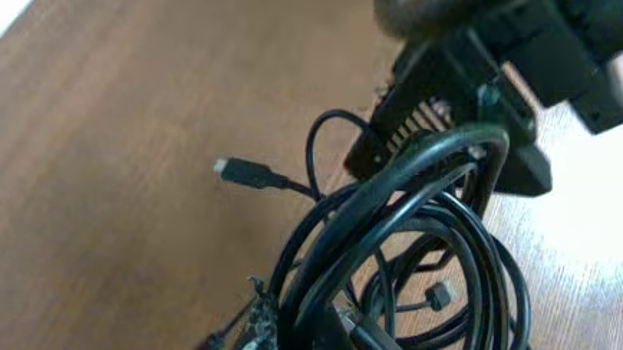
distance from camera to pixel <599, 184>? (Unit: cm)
38.4 centimeters

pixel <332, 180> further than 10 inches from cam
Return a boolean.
True

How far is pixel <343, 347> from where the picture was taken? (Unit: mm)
73 millimeters

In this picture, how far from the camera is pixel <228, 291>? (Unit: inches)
14.3 inches

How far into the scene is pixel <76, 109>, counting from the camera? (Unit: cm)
43.8 centimeters

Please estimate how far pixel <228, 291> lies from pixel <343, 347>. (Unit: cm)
30.5 centimeters

